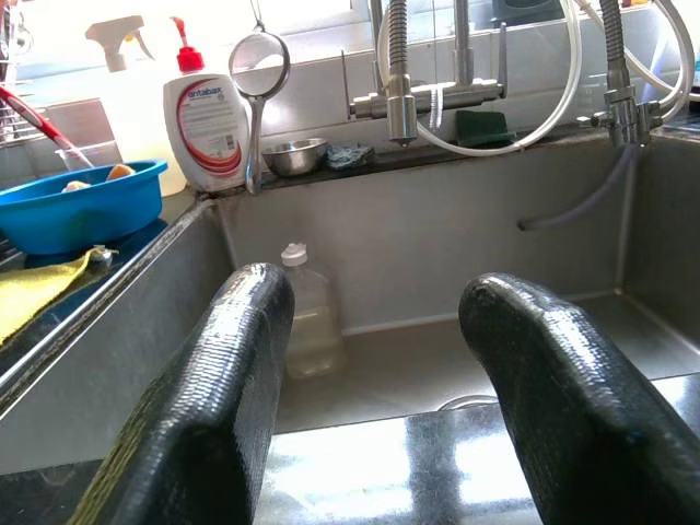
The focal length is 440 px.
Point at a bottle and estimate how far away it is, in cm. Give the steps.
Location: (310, 318)
Edges: (310, 267), (315, 375)
Size in pixels = √((315 − 310)² + (375 − 267)²) = 108 px
Real size ≈ 13.6 cm
Distance from the camera = focal length × real size ÷ size in pixels = 440 × 13.6 ÷ 108 = 55.4 cm
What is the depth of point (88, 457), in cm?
24.2
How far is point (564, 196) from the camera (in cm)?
54.9
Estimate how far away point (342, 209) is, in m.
0.550
